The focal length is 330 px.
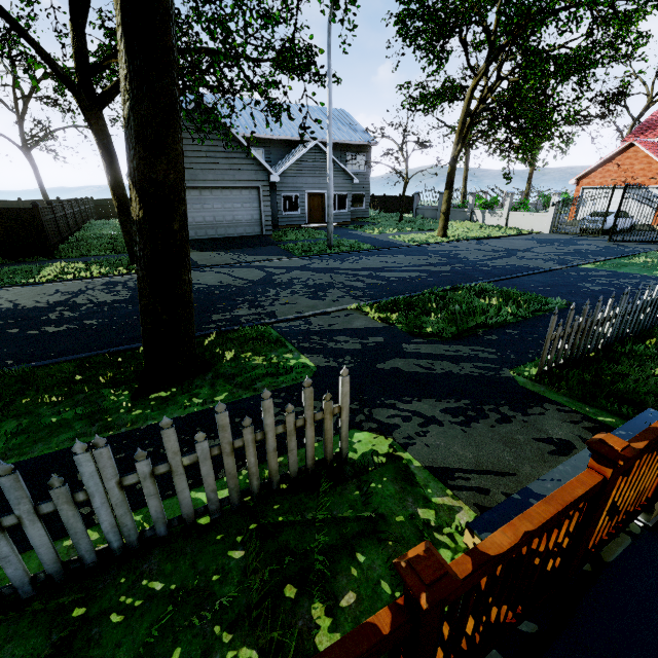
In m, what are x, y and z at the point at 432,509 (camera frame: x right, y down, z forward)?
(0.90, 1.57, 2.86)

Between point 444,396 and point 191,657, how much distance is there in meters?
3.66

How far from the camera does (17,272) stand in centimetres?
1188

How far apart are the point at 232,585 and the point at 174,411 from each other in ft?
8.10

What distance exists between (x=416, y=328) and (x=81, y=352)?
6484 millimetres

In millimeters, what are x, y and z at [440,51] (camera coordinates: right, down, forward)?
(5139, -12764, 15156)

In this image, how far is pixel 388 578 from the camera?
2338 mm

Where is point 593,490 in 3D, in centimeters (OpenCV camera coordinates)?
(117, 71, 145)

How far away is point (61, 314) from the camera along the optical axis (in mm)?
8039

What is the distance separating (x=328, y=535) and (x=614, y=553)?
192 cm

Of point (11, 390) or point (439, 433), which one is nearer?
point (439, 433)

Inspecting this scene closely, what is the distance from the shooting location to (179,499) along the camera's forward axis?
2.61 metres

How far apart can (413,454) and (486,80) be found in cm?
3594

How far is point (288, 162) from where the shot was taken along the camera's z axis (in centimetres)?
2233

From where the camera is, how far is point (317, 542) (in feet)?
8.42

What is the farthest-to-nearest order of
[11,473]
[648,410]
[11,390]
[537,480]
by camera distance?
[11,390], [648,410], [537,480], [11,473]

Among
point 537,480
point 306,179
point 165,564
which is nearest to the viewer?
point 165,564

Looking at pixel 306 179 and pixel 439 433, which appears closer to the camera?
pixel 439 433

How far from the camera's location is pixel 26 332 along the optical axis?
23.0 ft

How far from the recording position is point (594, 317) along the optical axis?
16.4 feet

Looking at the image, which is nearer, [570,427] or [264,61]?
[570,427]

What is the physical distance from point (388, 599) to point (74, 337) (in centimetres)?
740

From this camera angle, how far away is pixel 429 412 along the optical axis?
13.7 feet
